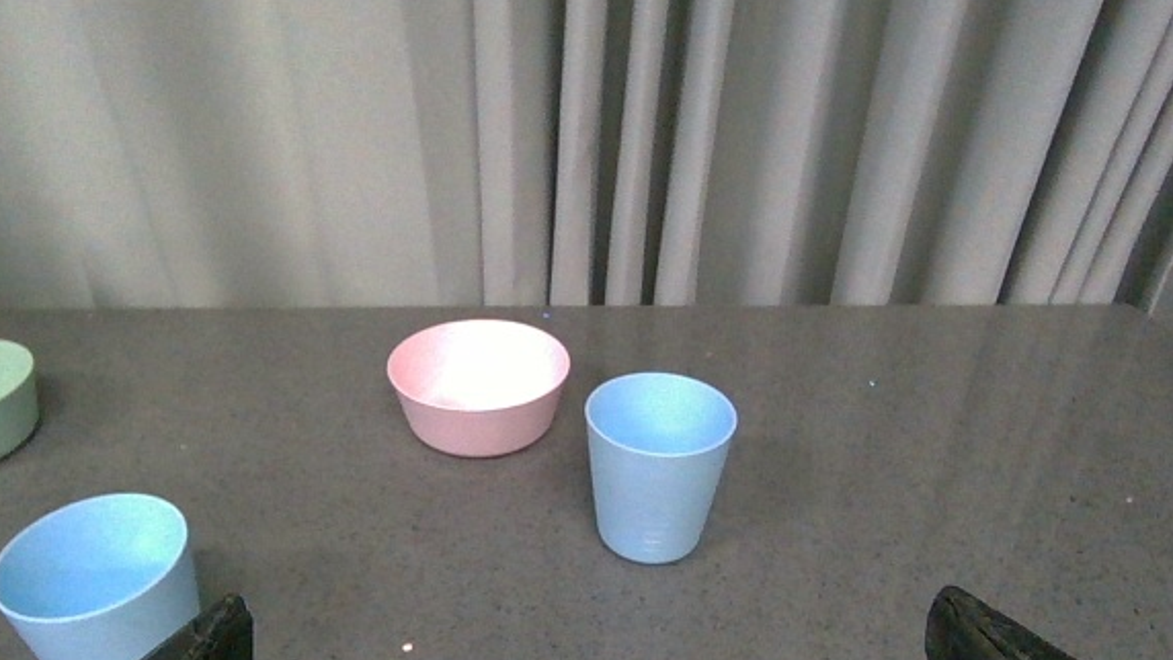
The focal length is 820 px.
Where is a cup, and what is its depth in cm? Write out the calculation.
Pixel: (663, 429)
Opposite edges: (661, 374), (661, 562)
Size in pixels = 562 - 374 = 188 px
Physical size ≈ 10.3 cm
Depth = focal length × physical size / size in pixels = 820 × 10.3 / 188 = 44.9 cm
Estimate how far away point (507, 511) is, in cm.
47.3
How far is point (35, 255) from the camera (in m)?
0.71
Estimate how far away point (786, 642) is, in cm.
38.9
